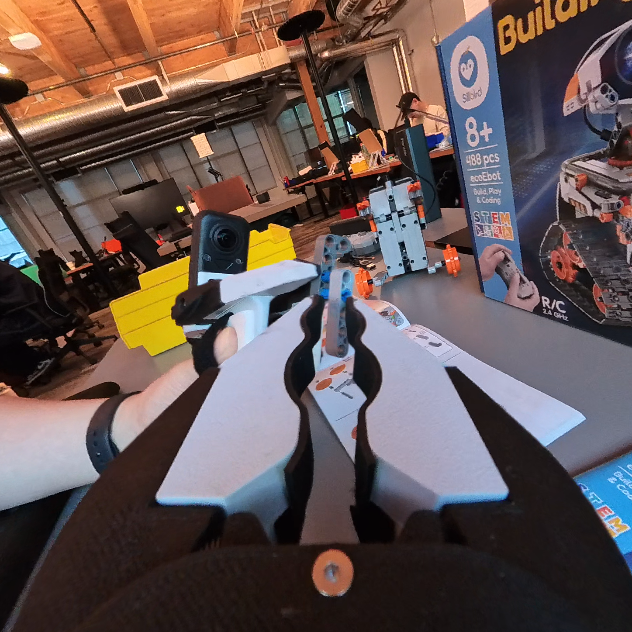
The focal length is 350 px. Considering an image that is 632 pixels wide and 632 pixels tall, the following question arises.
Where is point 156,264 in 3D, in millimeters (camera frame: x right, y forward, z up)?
(-947, 2219, 301)

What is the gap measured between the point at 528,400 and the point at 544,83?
192mm

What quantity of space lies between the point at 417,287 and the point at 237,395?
387mm

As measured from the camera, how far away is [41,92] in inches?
201.94

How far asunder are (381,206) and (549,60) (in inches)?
10.47

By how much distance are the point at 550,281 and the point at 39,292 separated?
3.86 metres

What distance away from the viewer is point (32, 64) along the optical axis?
4.90 metres

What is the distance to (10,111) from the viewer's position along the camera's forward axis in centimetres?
537.0

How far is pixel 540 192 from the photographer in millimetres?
238

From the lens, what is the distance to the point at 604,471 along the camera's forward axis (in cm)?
15.2

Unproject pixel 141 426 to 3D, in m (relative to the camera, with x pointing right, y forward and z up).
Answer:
(-0.116, 0.244, -0.075)

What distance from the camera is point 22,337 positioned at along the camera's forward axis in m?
3.01

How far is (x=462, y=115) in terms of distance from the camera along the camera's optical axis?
0.28 meters

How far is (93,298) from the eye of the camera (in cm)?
512.0

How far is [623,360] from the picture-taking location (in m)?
0.21

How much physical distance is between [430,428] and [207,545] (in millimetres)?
48

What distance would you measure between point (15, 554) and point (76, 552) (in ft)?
0.89

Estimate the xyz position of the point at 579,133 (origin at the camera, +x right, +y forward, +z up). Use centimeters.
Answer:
(15.3, 19.6, 10.5)
